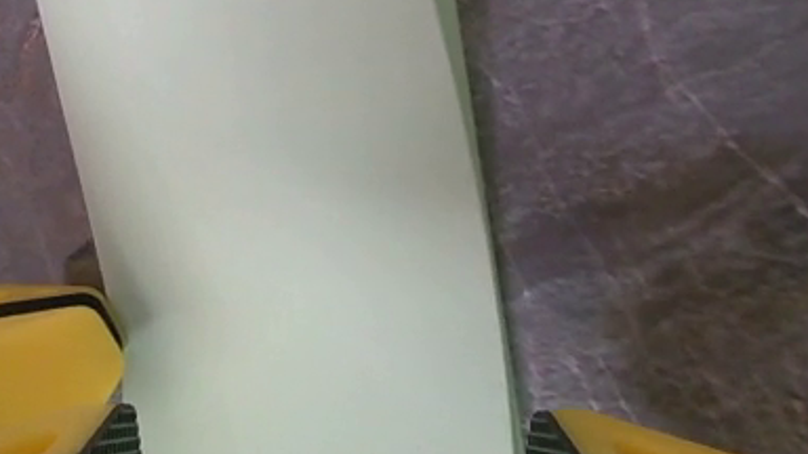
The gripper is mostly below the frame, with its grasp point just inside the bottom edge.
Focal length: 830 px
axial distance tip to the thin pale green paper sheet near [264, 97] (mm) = 52
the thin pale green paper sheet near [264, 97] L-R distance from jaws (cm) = left: 1.1
